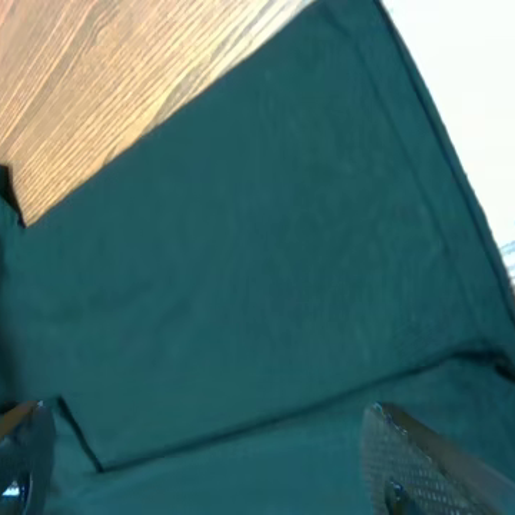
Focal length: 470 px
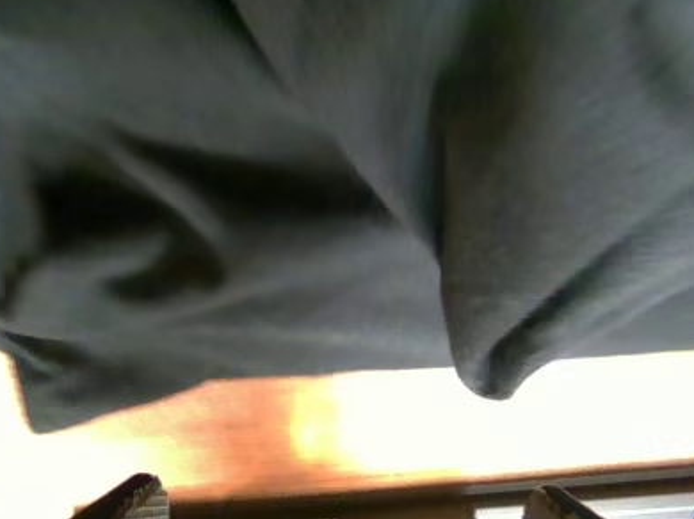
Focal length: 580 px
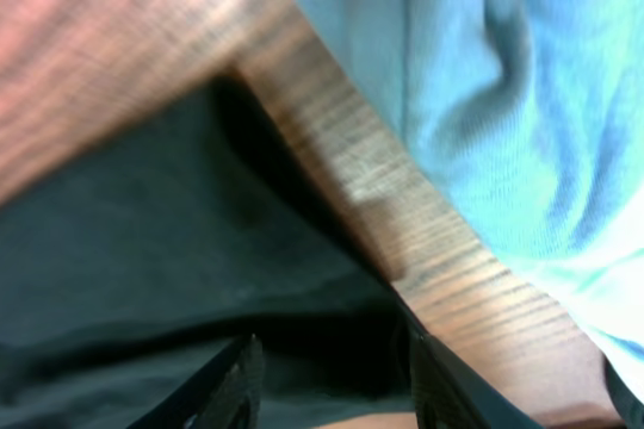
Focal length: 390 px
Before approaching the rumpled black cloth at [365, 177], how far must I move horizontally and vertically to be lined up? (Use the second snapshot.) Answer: 0.5 cm right / 3.2 cm up
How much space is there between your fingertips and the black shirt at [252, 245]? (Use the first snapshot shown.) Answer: 23.2 cm
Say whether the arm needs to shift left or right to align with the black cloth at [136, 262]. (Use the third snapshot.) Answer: left
